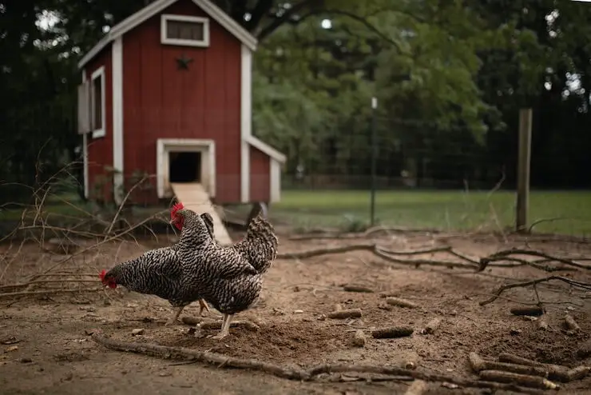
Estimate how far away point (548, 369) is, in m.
3.062
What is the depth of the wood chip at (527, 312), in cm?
430.1
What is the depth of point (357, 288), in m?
5.109
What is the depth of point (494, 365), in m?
2.988
